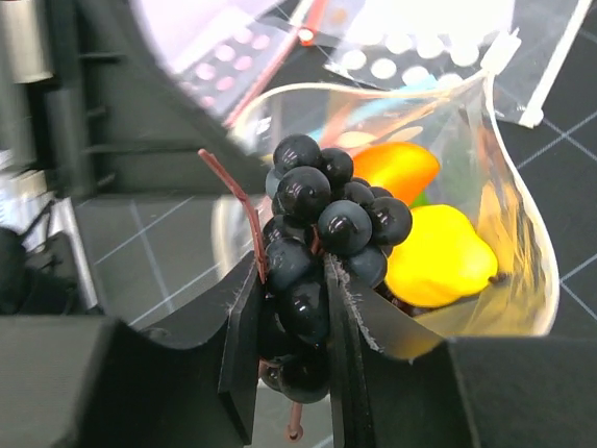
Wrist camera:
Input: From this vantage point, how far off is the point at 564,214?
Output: 36.1 cm or so.
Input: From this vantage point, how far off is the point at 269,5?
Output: 62.0 cm or so.
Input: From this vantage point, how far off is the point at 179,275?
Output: 46.4 cm or so.
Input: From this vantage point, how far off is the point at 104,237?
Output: 52.4 cm or so.
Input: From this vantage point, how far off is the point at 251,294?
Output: 10.4 cm or so.
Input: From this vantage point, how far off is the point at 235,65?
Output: 57.3 cm or so.
